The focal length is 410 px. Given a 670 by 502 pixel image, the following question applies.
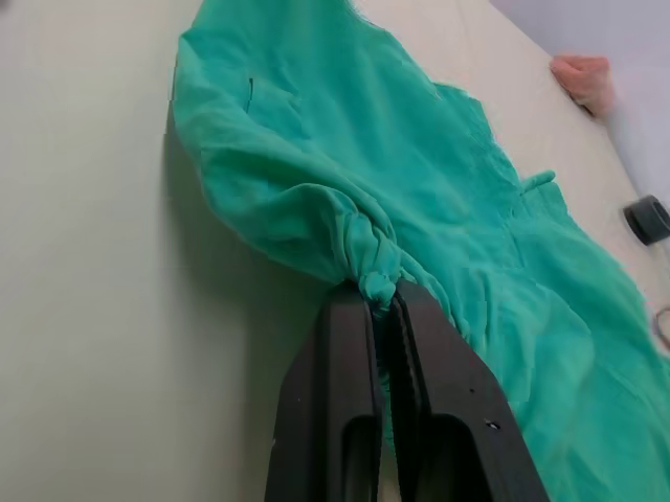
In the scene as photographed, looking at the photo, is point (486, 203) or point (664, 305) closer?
point (486, 203)

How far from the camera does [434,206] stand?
0.631 feet

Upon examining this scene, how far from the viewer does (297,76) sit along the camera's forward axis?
0.614 ft

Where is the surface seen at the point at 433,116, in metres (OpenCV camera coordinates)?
(0.063, -0.081, 0.247)

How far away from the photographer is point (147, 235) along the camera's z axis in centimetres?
13.2

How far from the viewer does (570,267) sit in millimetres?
276

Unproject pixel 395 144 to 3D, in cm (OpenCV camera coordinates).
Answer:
(3.2, -5.2, 20.4)

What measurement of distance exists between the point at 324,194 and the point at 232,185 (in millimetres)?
28

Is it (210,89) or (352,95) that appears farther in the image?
(352,95)

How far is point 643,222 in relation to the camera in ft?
1.874

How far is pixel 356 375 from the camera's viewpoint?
6.5cm

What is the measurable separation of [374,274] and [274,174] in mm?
39

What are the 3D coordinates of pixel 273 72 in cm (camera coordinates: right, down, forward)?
(-2.4, -7.8, 18.0)

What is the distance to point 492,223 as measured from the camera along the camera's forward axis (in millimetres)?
243

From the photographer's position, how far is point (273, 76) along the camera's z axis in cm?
17.8

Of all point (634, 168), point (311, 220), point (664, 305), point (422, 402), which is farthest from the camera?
point (634, 168)

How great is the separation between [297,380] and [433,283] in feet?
0.202

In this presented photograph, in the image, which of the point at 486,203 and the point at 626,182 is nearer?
the point at 486,203

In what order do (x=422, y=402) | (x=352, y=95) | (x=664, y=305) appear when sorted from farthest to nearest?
1. (x=664, y=305)
2. (x=352, y=95)
3. (x=422, y=402)

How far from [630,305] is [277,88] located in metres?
0.265

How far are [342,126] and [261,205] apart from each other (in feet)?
0.325

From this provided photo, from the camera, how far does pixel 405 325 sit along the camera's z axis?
77 mm

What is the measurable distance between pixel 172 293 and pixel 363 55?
154mm
